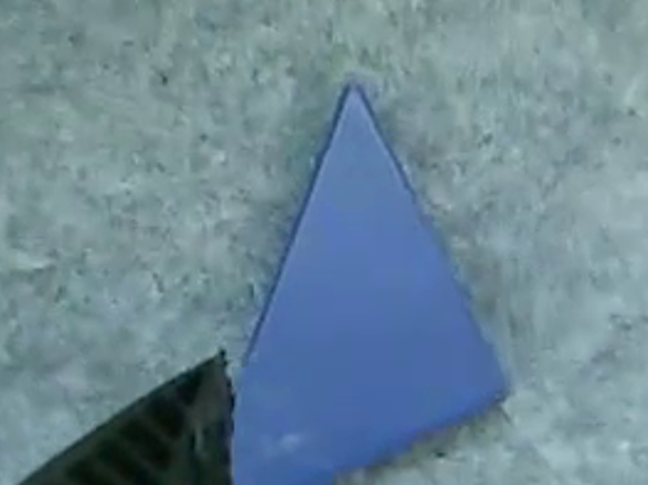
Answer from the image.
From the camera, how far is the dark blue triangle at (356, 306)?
15.0 cm
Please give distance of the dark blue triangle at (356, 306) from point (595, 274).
3.4 cm
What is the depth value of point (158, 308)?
16.0 cm
